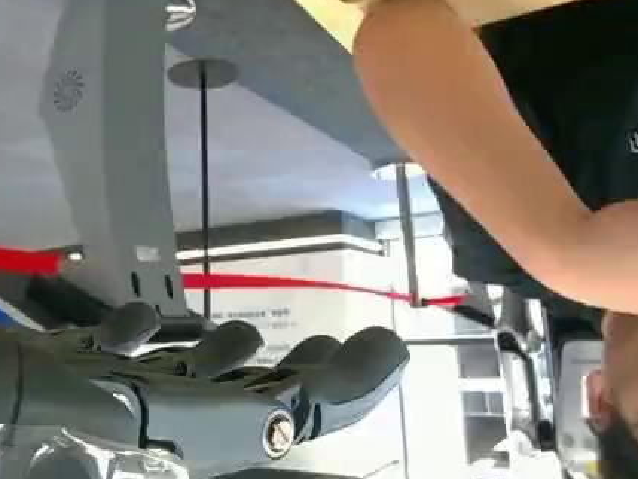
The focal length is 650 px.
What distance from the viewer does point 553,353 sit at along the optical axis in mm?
1947

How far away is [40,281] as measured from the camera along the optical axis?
1.227 meters

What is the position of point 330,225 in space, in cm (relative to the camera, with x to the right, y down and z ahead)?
(7.9, -12.8, 574.1)

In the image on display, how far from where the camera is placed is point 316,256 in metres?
5.741

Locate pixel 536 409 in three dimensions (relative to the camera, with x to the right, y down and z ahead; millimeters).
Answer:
(618, 494, 2037)

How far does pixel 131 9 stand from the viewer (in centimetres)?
136.0

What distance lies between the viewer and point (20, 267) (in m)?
1.290

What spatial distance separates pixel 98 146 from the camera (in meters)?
1.251

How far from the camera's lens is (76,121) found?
1.287 m

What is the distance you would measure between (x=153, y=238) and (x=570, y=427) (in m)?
1.252

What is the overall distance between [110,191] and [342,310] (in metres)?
4.406

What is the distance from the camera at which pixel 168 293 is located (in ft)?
4.314

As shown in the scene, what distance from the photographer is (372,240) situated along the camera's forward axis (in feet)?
19.702

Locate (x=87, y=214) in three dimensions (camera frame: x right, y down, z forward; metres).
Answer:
(-0.472, -0.049, 1.254)
